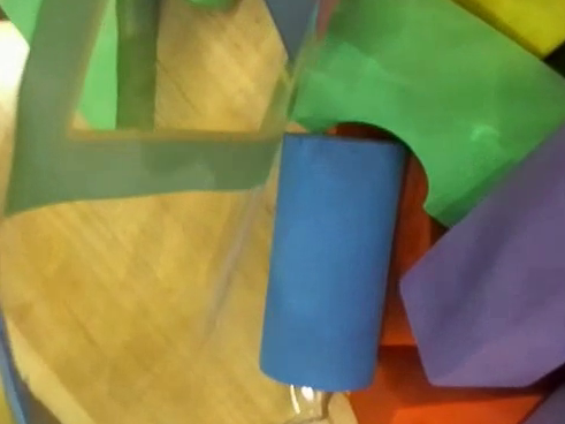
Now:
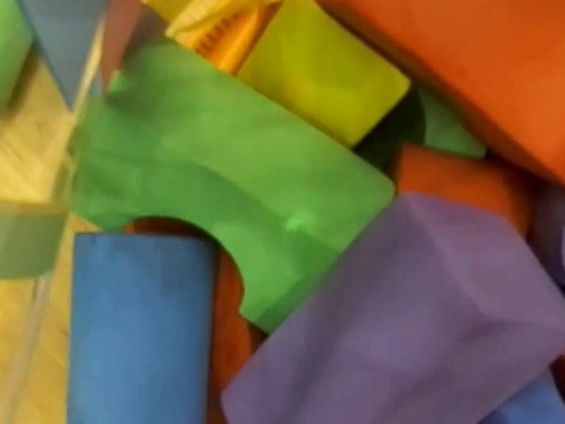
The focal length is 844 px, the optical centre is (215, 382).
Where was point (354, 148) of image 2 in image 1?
[546, 58]
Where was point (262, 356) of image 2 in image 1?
[438, 249]
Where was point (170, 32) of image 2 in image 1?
out of view
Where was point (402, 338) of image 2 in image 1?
[560, 247]
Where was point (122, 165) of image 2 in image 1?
[330, 78]
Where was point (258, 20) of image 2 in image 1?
out of view
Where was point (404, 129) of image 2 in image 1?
out of view
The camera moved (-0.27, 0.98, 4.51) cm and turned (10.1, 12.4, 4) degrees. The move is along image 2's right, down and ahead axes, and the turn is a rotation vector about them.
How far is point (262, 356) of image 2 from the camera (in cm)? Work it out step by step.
In image 1: (438, 249)
Lens distortion: small
Without the rotation = (438, 249) rotated by (-10.1, -12.4, -4) degrees = (244, 393)
Disparity in y = 393 - 356 = 37 px
Pixels from centre = 393 - 382 = 11 px
Depth = (focal length * move down - pixels from centre * move ahead) / disparity = (844 * 0.98 - 11 * 4.51) / 37 = (827.12 - 49.61) / 37 = 777.51 / 37 = 21.0 cm
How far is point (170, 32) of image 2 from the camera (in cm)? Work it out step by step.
In image 1: out of view, so can't triangulate
Depth ~ 22.5 cm
